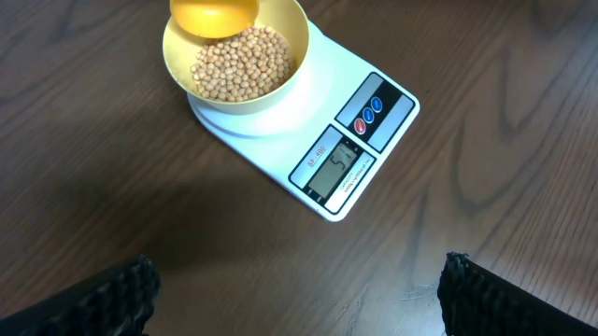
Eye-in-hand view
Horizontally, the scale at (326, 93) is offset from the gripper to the right.
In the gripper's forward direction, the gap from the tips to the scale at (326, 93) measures 9 in.
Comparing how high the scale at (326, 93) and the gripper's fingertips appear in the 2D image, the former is higher.
